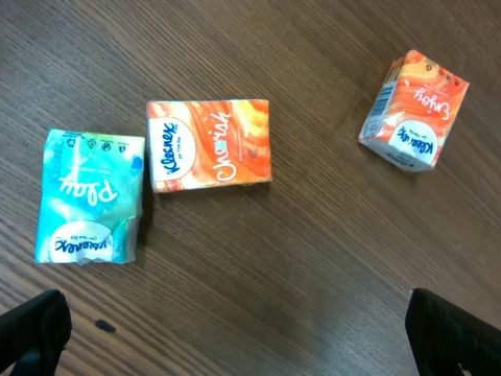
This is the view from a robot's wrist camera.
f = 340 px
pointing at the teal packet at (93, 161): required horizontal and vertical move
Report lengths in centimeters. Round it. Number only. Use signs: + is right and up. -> -7, 1
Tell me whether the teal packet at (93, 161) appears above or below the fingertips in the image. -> Above.
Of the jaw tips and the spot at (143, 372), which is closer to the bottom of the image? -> The spot at (143, 372).
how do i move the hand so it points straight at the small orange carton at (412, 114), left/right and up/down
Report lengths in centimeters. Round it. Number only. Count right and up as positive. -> 12, 2
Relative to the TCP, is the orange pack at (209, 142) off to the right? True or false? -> False.
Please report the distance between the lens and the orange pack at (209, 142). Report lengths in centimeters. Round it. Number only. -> 20
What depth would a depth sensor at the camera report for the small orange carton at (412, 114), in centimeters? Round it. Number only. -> 23
